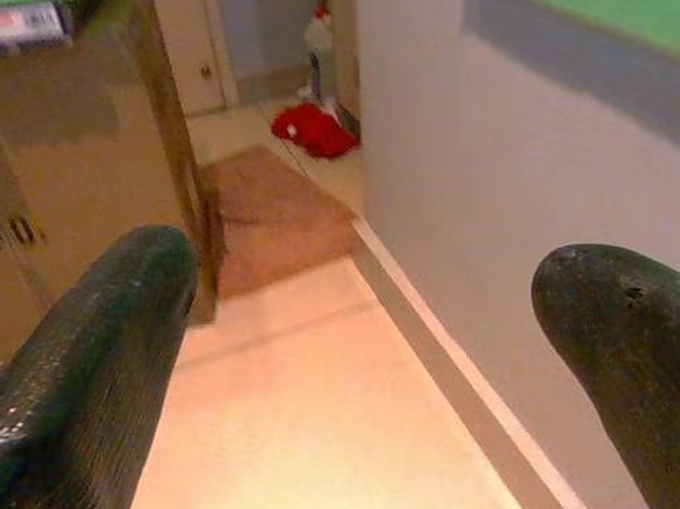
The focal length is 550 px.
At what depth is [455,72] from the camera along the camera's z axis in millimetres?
557

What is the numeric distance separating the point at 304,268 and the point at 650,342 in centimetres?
94.8

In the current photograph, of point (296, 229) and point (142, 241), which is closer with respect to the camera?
point (142, 241)

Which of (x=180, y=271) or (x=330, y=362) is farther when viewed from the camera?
(x=330, y=362)

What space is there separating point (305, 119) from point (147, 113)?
0.72 meters

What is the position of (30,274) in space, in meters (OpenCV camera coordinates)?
(-0.460, 0.029, 0.804)

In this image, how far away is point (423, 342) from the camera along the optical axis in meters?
0.83

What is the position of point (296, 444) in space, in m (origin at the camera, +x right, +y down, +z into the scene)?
(-0.061, 0.259, 0.762)

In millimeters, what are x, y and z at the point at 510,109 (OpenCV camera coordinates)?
(153, -131, 489)

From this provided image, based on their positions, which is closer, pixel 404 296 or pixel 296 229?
pixel 404 296

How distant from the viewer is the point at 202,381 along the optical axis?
0.84 meters

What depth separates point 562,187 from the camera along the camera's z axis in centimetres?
45.6

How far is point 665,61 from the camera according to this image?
328 mm

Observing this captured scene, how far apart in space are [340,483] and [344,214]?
558mm

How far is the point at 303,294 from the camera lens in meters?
0.96

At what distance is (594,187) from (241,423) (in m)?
0.58

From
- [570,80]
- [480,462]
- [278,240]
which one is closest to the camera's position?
[570,80]

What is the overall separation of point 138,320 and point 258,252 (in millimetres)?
986

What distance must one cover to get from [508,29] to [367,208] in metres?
0.51

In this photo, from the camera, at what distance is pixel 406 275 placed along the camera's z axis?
0.87 m

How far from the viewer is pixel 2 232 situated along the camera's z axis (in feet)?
2.50

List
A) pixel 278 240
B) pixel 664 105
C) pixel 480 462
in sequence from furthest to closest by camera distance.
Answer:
pixel 278 240 → pixel 480 462 → pixel 664 105

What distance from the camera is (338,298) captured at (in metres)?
0.95
